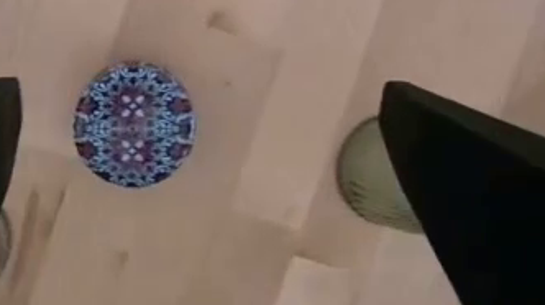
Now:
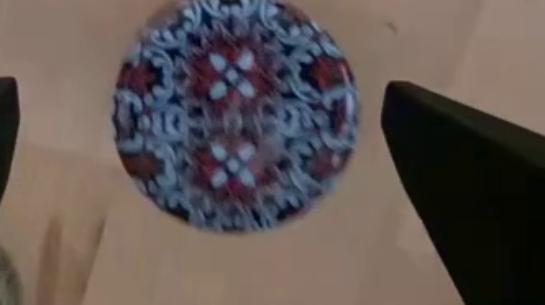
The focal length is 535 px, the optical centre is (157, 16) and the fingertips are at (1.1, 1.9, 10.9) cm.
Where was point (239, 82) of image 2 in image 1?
[136, 109]
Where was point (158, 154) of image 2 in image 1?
[95, 144]
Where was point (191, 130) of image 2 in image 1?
[111, 132]
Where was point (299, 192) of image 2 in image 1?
[165, 165]
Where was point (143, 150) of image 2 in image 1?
[87, 142]
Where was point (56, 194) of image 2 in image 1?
[36, 173]
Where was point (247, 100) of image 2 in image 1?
[139, 118]
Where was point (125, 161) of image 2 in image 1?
[78, 148]
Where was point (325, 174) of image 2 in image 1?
[178, 157]
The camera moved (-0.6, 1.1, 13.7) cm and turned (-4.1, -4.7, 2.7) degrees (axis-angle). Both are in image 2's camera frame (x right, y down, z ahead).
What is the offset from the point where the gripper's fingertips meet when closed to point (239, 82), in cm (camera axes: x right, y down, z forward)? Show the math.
Match in image 1: (136, 109)
Lens distortion: small
With the camera's turn undone = (136, 109) rotated by (4.1, 4.7, -2.7) degrees = (183, 70)
Disparity in x = 183 − 239 = -56 px
Pixels from centre = 183 − 157 = 26 px
Depth = (focal length × move right − pixels from centre × move ahead) / disparity = (535 × (-0.6) − 26 × 13.7) / (-56) = (-321 − 356.2) / (-56) = -677.2 / (-56) = 12.1 cm
Right of the camera = (x − centre x) × depth / focal length = (239 − 157) × 12.1 / 535 = 1.9 cm
Down from the camera = (y − centre y) × depth / focal length = (82 − 16) × 12.1 / 535 = 1.5 cm
Offset = (right, down, depth) − fingertips = (1.9, 1.5, 12.1) − (1.1, 1.9, 10.9) = (0.8, -0.4, 1.2) cm
If I closed now, would that point be between the fingertips? maybe
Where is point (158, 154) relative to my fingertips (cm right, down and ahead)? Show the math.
Match in image 1: (95, 144)
Lens distortion: small
With the camera's turn undone = (95, 144) rotated by (4.1, 4.7, -2.7) degrees = (145, 105)
Disparity in y = 105 − 154 = -49 px
Pixels from centre = 105 − 16 = 89 px
Depth = (focal length × move down − pixels from centre × move ahead) / disparity = (535 × 1.1 − 89 × 13.7) / (-49) = (588.5 − 1219.3) / (-49) = -630.8 / (-49) = 12.9 cm
Right of the camera = (x − centre x) × depth / focal length = (158 − 157) × 12.9 / 535 = 0.0 cm
Down from the camera = (y − centre y) × depth / focal length = (154 − 16) × 12.9 / 535 = 3.3 cm
Offset = (right, down, depth) − fingertips = (0.0, 3.3, 12.9) − (1.1, 1.9, 10.9) = (-1.1, 1.4, 2.0) cm
If I closed now, would that point be between the fingertips? no
